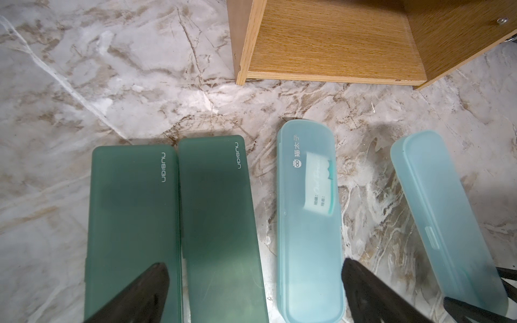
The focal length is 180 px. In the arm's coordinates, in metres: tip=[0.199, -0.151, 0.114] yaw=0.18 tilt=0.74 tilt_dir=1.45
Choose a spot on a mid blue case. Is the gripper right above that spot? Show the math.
Mid blue case: pixel (307, 223)
Where the gripper would land: (233, 244)
Offset right in the picture ≈ 0.083 m
Offset up in the picture ≈ 0.016 m
Picture right, in the arm's axes = (cos(yaw), sin(yaw)) = (cos(0.18), sin(0.18)) = (0.984, 0.179)
Picture up, in the arm's axes = (-sin(yaw), cos(yaw)) = (-0.179, 0.984)
Move = offset right × picture right + offset up × picture up = 0.083 × (0.984, 0.179) + 0.016 × (-0.179, 0.984) = (0.079, 0.031) m
Target = tip + move = (0.199, -0.151) + (0.079, 0.031) = (0.278, -0.120) m
Distance to move = √(0.079² + 0.031²) = 0.085 m
Lined up (within 0.02 m)? 0.085 ≥ 0.02, so no
